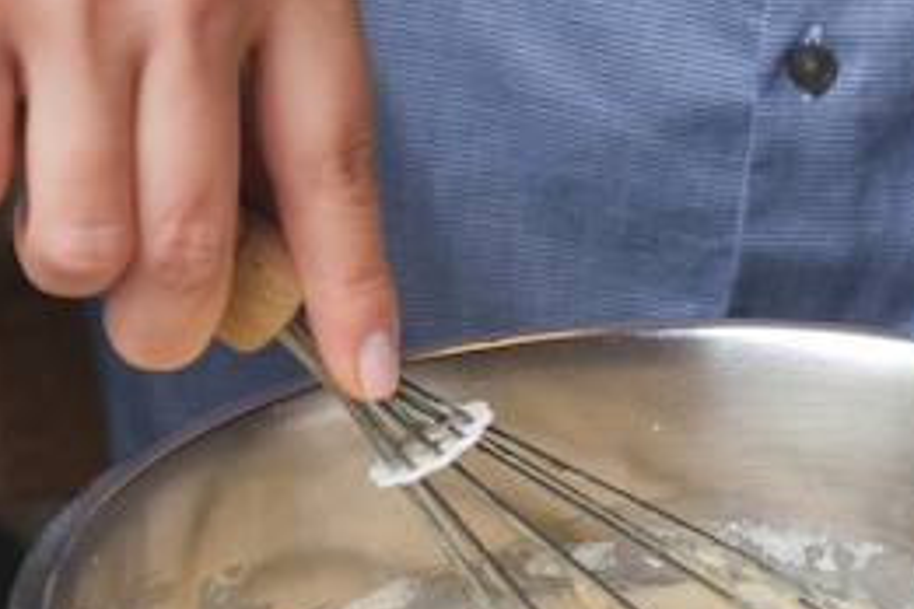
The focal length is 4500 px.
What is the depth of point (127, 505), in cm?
91.7
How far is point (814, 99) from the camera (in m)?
1.176
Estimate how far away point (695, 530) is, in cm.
99.6
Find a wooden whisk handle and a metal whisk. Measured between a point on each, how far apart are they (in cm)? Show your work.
Wooden whisk handle: pixel (260, 288), depth ≈ 89.1 cm
Metal whisk: pixel (509, 586), depth ≈ 94.2 cm
Difference across the image ≈ 7.6 cm
Depth difference = 94.2 − 89.1 = 5.1 cm
Distance = √(difference across the image² + depth difference²) = √(7.6² + 5.1²) = 9.2 cm
